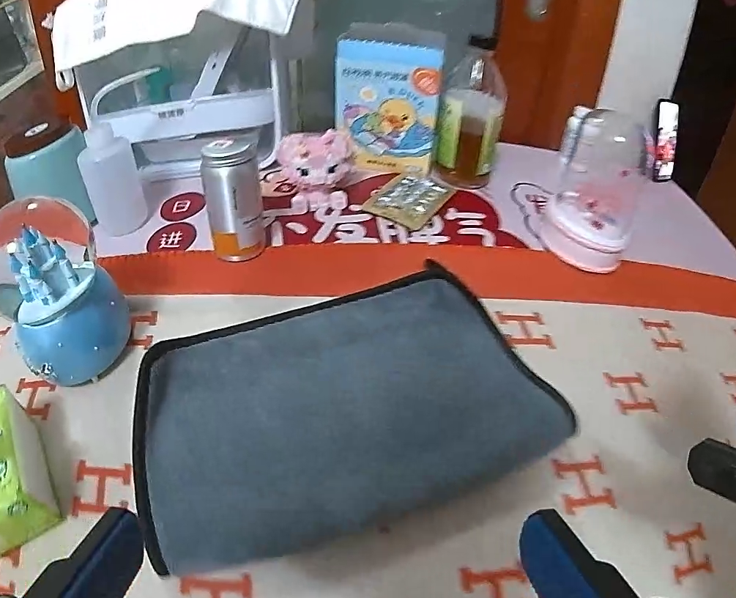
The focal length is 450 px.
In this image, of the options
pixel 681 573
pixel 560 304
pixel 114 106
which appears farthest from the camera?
pixel 114 106

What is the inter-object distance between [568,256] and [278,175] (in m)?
0.349

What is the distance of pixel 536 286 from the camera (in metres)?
0.430

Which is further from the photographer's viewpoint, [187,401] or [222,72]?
[222,72]

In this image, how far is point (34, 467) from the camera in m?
0.224

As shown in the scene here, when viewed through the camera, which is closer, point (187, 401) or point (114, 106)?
point (187, 401)

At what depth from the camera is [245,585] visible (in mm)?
216

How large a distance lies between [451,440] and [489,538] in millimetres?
69

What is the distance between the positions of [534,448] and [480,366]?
7.6 centimetres

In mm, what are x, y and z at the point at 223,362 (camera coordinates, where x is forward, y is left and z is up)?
(321, 107, -45)

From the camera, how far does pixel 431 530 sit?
9.91 inches

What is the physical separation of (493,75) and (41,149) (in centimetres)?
50.1

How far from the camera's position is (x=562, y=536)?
0.286 ft

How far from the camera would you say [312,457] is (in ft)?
0.879

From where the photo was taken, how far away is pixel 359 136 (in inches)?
21.35

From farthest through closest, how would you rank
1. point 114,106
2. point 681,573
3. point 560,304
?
point 114,106, point 560,304, point 681,573

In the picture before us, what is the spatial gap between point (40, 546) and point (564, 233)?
545 mm

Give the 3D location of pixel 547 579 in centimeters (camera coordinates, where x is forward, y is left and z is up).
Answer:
(8.6, -4.5, -6.4)

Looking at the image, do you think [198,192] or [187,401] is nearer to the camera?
[187,401]

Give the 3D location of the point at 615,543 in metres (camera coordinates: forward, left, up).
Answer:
(0.247, -0.180, -0.159)

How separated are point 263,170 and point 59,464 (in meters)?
0.416

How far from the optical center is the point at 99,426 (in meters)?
0.283

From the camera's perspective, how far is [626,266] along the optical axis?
0.478 m
